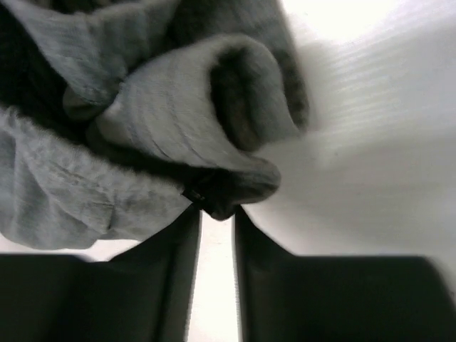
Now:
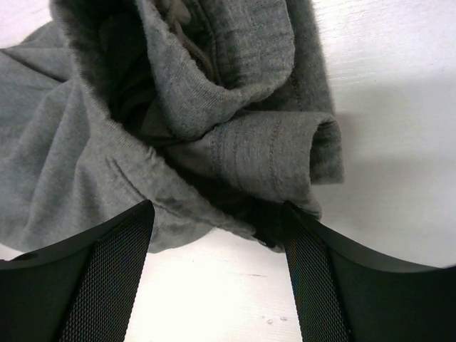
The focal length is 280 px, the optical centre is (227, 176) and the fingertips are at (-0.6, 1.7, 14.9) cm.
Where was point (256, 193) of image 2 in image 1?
[182, 159]
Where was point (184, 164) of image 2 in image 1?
[109, 136]
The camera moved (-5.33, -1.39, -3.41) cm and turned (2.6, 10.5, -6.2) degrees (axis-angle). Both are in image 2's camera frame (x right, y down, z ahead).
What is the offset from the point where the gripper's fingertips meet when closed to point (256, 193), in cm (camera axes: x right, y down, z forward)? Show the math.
In image 1: (182, 159)
Lens distortion: small
Without the rotation = (182, 159) rotated by (-2.6, -10.5, 6.2) degrees = (129, 163)
Disparity in x = 129 - 256 = -127 px
Pixels from centre = 129 - 227 = -98 px
Depth = (focal length * move right - pixels from centre * move ahead) / disparity = (280 * (-5.33) - (-98) * (-3.41)) / (-127) = (-1492.4 - 334.18) / (-127) = -1826.58 / (-127) = 14.4 cm
Right of the camera = (x - centre x) * depth / focal length = (256 - 227) * 14.4 / 280 = 1.5 cm
Down from the camera = (y - centre y) * depth / focal length = (193 - 176) * 14.4 / 280 = 0.9 cm
Offset = (right, down, depth) - fingertips = (1.5, 0.9, 14.4) - (-0.6, 1.7, 14.9) = (2.1, -0.8, -0.5) cm
Is that point where the fingertips would close? maybe
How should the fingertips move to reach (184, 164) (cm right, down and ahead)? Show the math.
In image 1: (109, 136)
Lens distortion: small
Without the rotation = (109, 136) rotated by (-2.6, -10.5, 6.2) degrees = (49, 129)
Disparity in x = 49 - 184 = -135 px
Pixels from centre = 49 - 227 = -178 px
Depth = (focal length * move right - pixels from centre * move ahead) / disparity = (280 * (-5.33) - (-178) * (-3.41)) / (-135) = (-1492.4 - 606.98) / (-135) = -2099.38 / (-135) = 15.6 cm
Right of the camera = (x - centre x) * depth / focal length = (184 - 227) * 15.6 / 280 = -2.4 cm
Down from the camera = (y - centre y) * depth / focal length = (164 - 176) * 15.6 / 280 = -0.7 cm
Offset = (right, down, depth) - fingertips = (-2.4, -0.7, 15.6) - (-0.6, 1.7, 14.9) = (-1.8, -2.4, 0.7) cm
Is that point where the fingertips would close? no
